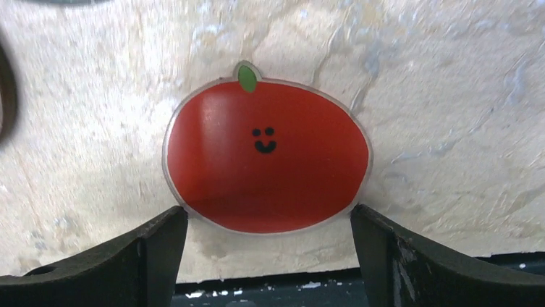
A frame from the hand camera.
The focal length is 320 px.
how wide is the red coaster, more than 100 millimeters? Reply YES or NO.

NO

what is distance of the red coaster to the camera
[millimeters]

133 millimeters

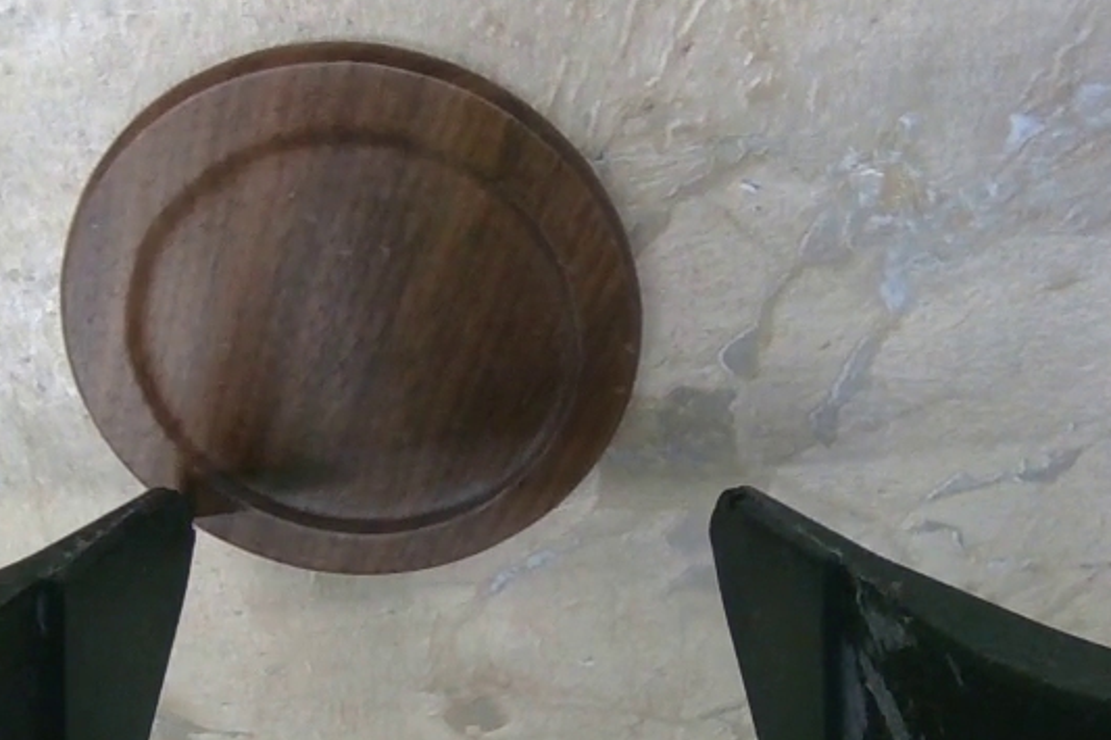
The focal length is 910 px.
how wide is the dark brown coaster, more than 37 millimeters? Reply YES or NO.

YES

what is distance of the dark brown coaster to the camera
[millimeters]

138 millimeters

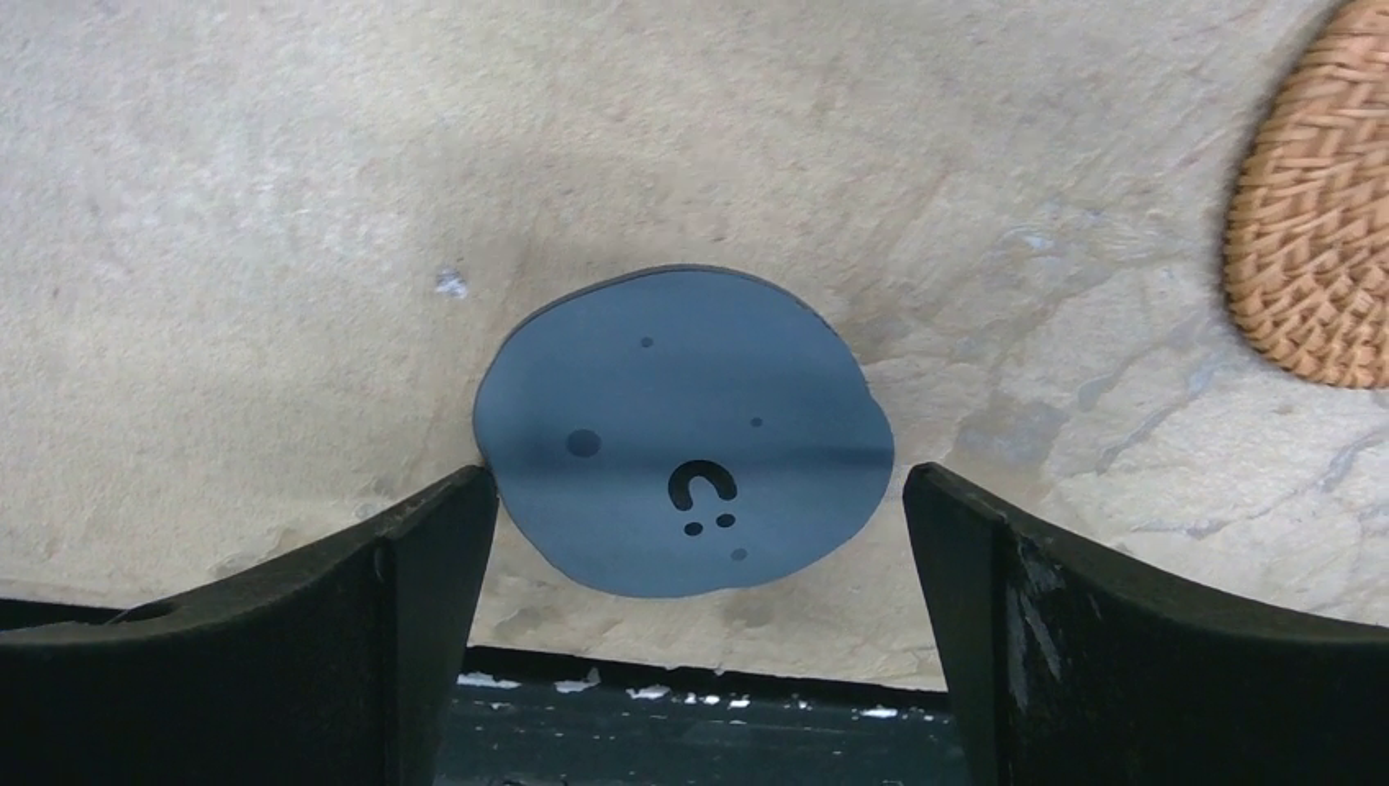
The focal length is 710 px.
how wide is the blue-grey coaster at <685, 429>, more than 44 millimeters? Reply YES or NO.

YES

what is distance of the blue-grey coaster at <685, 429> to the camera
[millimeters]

142 millimeters

